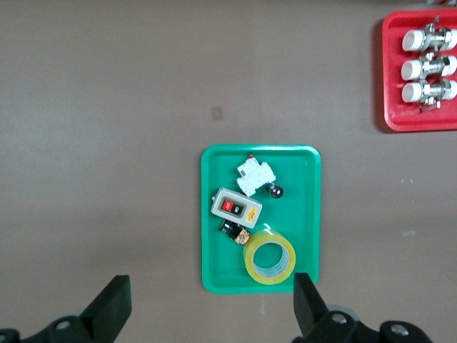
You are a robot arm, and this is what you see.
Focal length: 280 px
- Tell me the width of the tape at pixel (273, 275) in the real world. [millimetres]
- 119 mm
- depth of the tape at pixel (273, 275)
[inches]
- 24.2 in
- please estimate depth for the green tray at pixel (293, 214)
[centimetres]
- 64.2 cm
